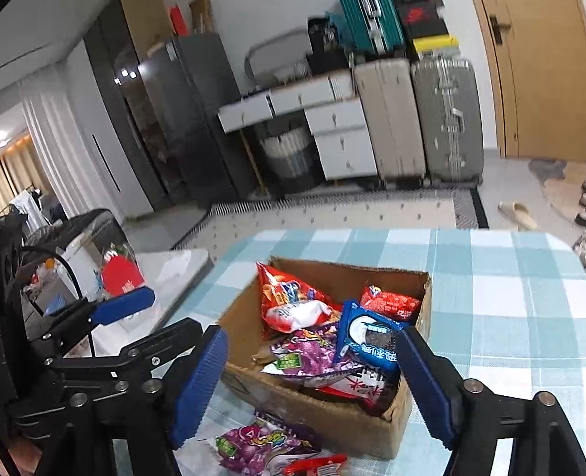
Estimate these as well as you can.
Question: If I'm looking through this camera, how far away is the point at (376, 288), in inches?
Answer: It's about 10.7 inches away.

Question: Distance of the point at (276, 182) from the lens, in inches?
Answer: 80.6 inches.

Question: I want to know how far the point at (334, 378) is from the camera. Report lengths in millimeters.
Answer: Close to 220 millimeters.

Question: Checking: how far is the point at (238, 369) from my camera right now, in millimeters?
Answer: I'd say 209 millimeters.

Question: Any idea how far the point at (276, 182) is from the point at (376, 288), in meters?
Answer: I get 1.846 meters.

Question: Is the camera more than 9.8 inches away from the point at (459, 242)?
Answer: Yes

